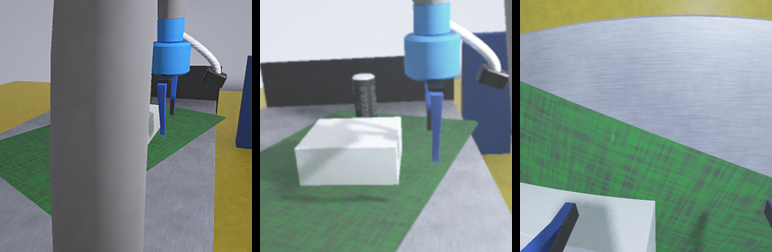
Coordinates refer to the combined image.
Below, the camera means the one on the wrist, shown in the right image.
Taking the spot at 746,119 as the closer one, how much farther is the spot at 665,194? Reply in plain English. The camera's distance to the spot at 665,194 is greater than its distance to the spot at 746,119 by 3.7 centimetres.
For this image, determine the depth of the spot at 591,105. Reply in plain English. The range from the camera to the spot at 591,105 is 18.9 centimetres.
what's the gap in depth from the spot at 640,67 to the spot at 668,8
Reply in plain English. How much farther the spot at 668,8 is than the spot at 640,67 from the camera: 69.6 centimetres.
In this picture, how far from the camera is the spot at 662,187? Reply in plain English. The distance between the lens and the spot at 662,187 is 20.7 centimetres.
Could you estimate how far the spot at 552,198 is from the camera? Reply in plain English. The camera sees the spot at 552,198 at a depth of 21.2 centimetres.
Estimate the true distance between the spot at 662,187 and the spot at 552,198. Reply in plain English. Taking depth into account, the spot at 662,187 and the spot at 552,198 are 11.3 centimetres apart.
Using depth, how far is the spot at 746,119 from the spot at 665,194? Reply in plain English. The segment joining the spot at 746,119 and the spot at 665,194 has a length of 10.2 centimetres.
